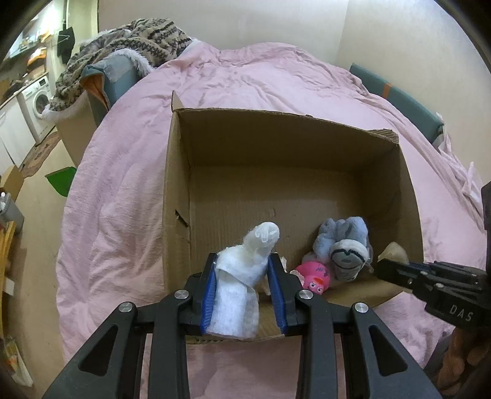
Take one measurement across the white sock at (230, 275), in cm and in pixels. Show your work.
Physical size ≈ 2.6 cm
Opposite edges: (214, 272), (259, 282)
Apparent size = √((259 − 214)² + (282 − 272)²) = 46 px
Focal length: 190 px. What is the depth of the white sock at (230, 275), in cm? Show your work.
Distance from the camera = focal length × physical size ÷ apparent size = 190 × 2.6 ÷ 46 = 10.7 cm
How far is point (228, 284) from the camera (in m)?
0.10
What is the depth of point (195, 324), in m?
0.06
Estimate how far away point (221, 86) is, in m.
0.58
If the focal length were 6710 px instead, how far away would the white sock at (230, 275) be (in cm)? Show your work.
Distance from the camera = focal length × physical size ÷ apparent size = 6710 × 2.6 ÷ 46 = 379.3 cm
